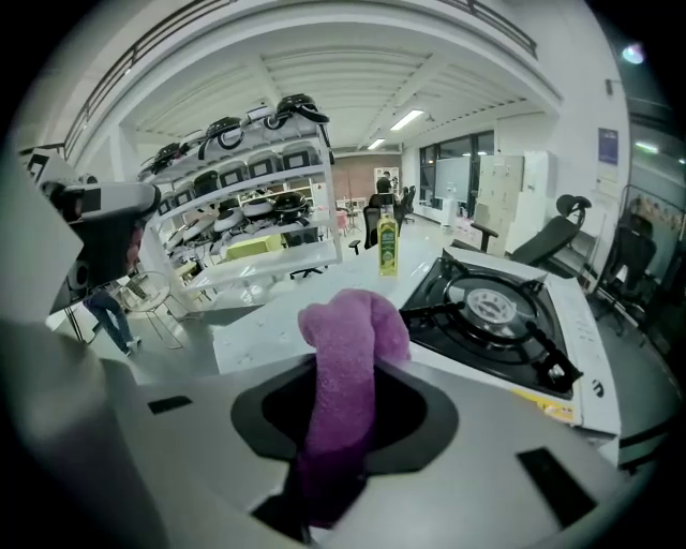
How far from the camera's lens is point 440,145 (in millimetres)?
3731

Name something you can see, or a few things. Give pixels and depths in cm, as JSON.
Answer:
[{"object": "purple cloth", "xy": [351, 342], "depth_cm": 8.1}]

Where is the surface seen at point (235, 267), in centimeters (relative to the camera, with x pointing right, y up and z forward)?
(-134.0, 10.4, 169.8)

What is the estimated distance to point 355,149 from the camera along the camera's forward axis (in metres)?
4.777

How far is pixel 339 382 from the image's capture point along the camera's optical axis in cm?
7.3

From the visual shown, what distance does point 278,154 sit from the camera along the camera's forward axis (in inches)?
45.26

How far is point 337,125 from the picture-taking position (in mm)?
3127

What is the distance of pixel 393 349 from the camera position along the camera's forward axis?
0.096 metres

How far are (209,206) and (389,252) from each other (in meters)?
2.297

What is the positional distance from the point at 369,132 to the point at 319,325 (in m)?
5.439

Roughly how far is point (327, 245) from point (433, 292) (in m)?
1.698

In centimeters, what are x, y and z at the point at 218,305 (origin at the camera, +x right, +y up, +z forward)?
(-181.3, -40.3, 188.9)

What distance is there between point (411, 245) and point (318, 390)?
0.607 meters

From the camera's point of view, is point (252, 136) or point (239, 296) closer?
point (252, 136)

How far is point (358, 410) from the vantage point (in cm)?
7.2

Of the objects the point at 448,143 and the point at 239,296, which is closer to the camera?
the point at 239,296

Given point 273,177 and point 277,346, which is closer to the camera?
point 277,346

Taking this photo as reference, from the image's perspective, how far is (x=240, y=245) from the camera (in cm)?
202.1
